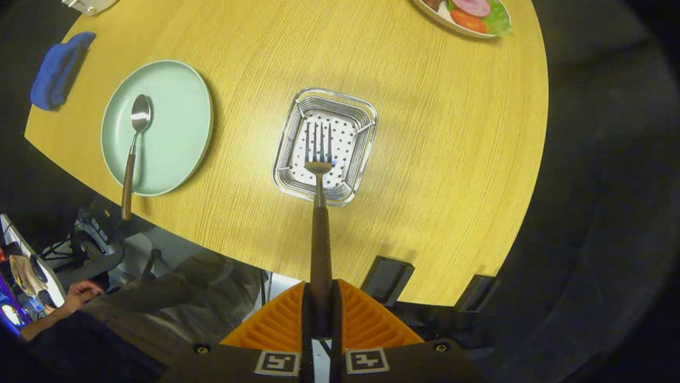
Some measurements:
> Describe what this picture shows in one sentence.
A gripper with orange fingers holds a dark-handled fork over a metal basket on a wooden table, with a spoon on a pale green plate to the left and part of a plate of food at the top.
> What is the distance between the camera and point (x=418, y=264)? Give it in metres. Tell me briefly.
0.322 m.
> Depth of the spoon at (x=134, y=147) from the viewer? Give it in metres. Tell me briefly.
The spoon at (x=134, y=147) sits about 0.265 m away.
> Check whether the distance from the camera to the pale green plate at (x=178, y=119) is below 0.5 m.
Yes.
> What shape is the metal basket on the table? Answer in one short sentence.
It is a rectangle with rounded corners.
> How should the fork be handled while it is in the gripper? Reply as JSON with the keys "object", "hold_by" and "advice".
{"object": "fork", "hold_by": "handle", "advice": "Keep a firm grip on the handle and avoid catching the tines on the wire basket."}
